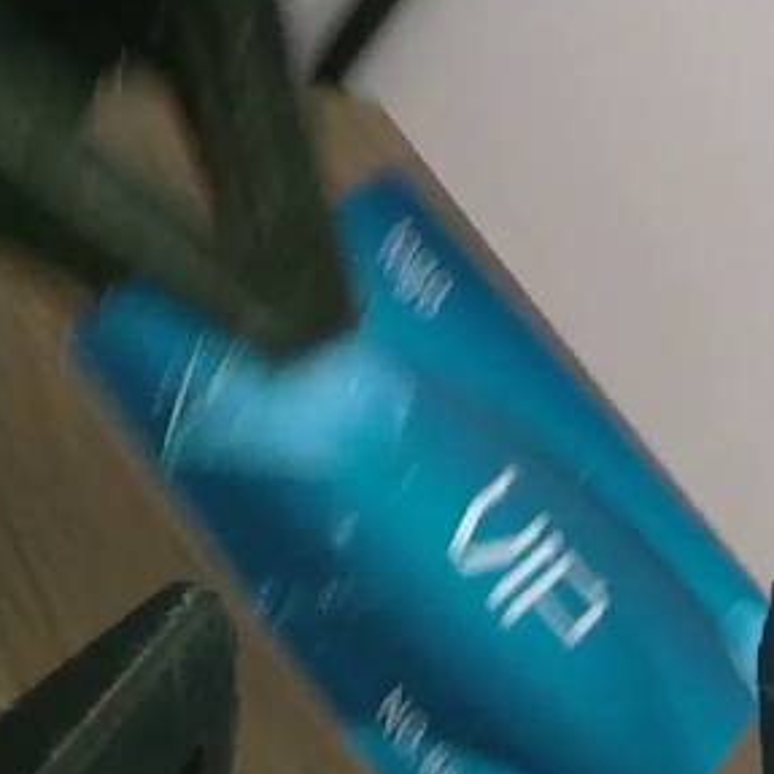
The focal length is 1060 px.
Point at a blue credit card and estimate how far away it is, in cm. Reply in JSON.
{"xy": [527, 632], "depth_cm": 11.9}
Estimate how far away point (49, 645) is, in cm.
34.4
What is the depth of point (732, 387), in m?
0.720
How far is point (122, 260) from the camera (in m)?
0.120
